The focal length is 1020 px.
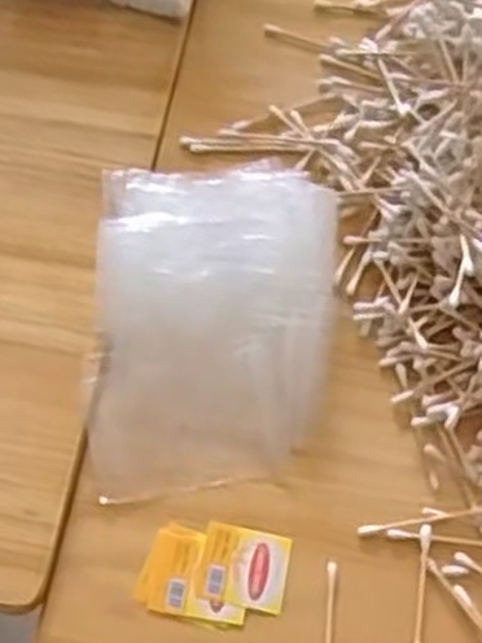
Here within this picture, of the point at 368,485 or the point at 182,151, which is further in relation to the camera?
the point at 182,151

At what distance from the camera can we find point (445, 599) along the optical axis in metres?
0.492

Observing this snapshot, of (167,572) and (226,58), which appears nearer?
(167,572)

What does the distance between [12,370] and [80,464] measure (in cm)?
6.5

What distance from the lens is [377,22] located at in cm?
65.6

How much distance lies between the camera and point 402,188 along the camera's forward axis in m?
0.569

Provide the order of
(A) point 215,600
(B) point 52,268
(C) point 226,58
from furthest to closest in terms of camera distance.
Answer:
(C) point 226,58 → (B) point 52,268 → (A) point 215,600

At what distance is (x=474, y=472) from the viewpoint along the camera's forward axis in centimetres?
52.6

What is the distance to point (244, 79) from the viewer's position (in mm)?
634

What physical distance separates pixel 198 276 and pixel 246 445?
92mm

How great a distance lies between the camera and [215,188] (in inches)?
22.86

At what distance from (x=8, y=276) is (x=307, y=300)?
6.51 inches

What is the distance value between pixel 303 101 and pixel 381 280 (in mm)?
130

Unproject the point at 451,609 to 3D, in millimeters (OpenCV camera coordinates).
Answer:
(100, 138, 490)

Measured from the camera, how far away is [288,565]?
49.7cm

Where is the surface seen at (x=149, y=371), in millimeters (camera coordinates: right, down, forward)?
(-48, 26, 528)

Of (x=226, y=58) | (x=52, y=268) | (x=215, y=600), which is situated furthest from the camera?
(x=226, y=58)

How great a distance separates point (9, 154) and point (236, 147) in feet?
0.436

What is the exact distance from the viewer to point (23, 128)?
1.969 feet

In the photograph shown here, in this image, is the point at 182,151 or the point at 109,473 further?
the point at 182,151

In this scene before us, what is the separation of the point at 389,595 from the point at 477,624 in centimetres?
4.2

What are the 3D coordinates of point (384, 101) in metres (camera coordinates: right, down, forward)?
(0.082, -0.126, 0.611)

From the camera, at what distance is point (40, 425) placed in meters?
0.514
